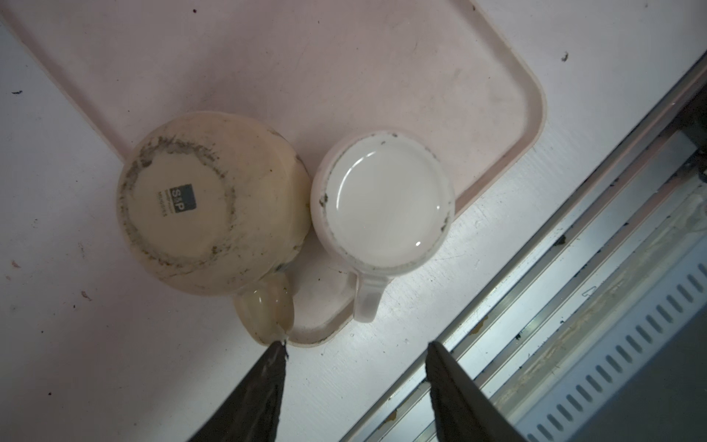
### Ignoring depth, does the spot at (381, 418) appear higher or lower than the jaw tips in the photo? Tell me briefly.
In the photo, the spot at (381, 418) appears lower than the jaw tips.

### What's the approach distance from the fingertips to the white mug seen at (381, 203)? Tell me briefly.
Around 27 mm forward.

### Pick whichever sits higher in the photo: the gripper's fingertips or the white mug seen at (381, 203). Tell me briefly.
The white mug seen at (381, 203) is higher in the photo.

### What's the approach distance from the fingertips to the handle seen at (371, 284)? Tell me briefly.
Around 25 mm forward.

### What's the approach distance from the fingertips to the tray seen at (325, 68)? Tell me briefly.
Around 162 mm forward.

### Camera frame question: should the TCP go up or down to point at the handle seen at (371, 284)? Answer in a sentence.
Camera frame says up.

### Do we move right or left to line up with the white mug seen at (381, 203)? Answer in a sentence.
It's right for the white mug seen at (381, 203).

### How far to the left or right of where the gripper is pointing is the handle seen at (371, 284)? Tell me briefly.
From here, 8 mm to the right.

